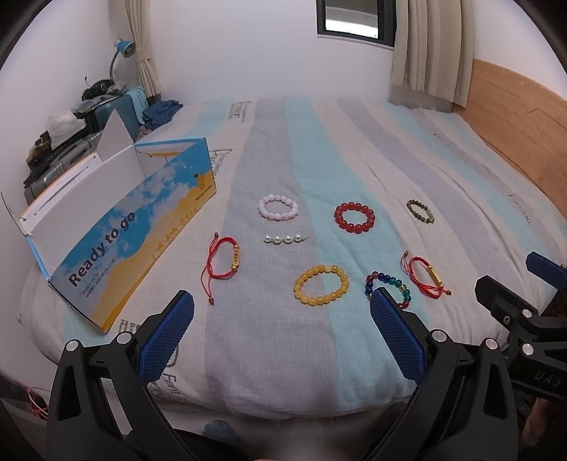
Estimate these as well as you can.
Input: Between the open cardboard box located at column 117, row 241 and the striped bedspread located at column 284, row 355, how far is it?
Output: approx 24.4 centimeters
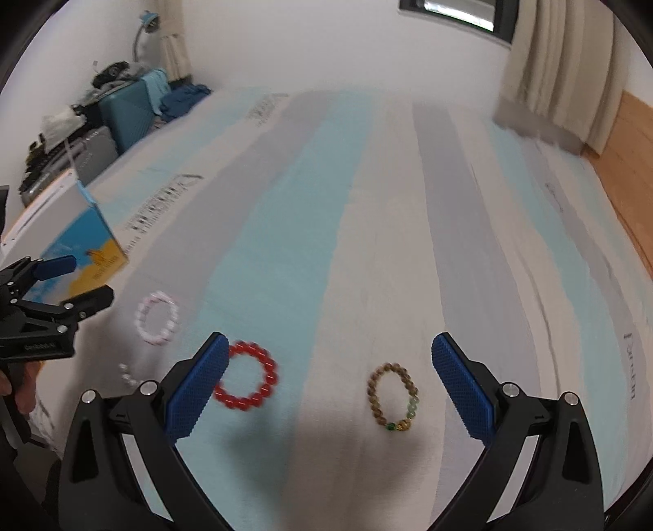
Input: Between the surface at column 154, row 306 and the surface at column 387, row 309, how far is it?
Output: approx 29.3 centimeters
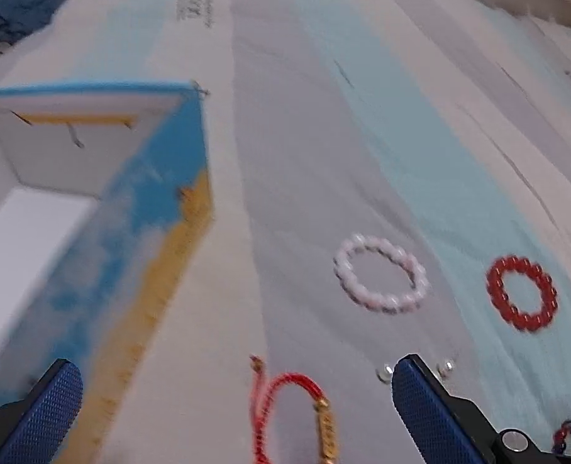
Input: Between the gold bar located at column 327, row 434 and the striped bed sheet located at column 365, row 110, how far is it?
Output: approx 40.8 centimeters
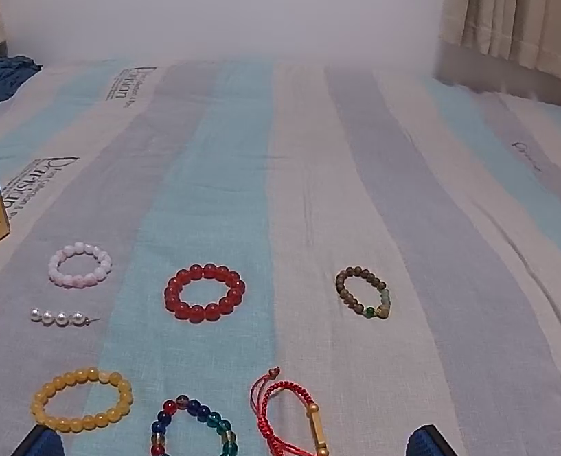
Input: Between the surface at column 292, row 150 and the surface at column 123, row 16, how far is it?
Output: approx 85.6 centimeters
